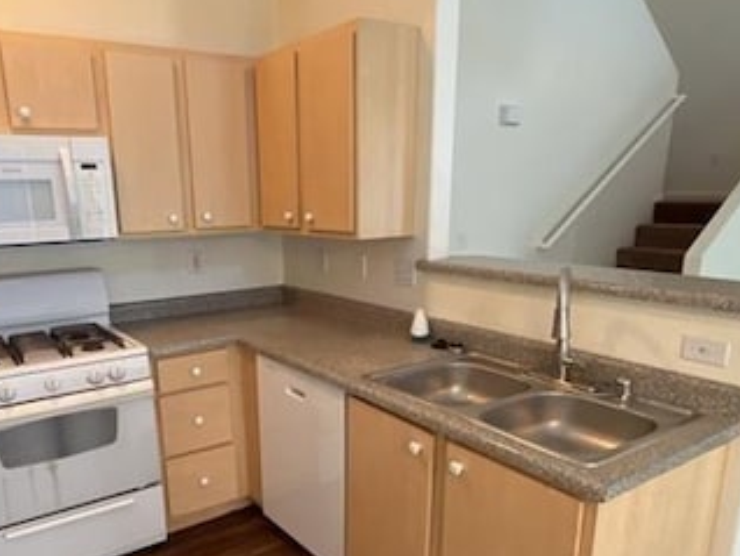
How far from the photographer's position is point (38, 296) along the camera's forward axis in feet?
8.28

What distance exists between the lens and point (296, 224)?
2.66 m

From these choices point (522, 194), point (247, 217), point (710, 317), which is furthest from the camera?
point (522, 194)

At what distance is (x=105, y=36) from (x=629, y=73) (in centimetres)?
396

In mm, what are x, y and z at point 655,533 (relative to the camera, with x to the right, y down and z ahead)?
(701, 649, 1530)

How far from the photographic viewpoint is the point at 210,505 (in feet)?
8.45

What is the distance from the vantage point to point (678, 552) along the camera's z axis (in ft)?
5.38

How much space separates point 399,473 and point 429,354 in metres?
0.58

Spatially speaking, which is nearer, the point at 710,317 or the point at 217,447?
the point at 710,317

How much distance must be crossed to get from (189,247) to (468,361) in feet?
5.14

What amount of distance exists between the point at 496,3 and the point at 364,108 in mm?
2241

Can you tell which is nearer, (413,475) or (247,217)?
(413,475)

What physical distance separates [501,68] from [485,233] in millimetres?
1046

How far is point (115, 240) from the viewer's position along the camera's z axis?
8.65 feet

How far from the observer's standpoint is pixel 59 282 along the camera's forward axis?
2583 millimetres

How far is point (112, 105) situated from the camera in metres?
2.43

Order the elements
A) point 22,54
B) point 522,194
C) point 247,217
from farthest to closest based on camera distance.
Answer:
1. point 522,194
2. point 247,217
3. point 22,54

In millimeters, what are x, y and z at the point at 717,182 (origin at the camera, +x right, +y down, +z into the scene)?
(3031, -781, 5957)

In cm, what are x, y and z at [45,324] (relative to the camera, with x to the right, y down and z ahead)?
(-145, 21, 253)

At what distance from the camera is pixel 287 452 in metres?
2.37

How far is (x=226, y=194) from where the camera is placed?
2.77 m

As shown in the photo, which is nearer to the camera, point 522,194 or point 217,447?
point 217,447

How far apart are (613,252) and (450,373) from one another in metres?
3.50
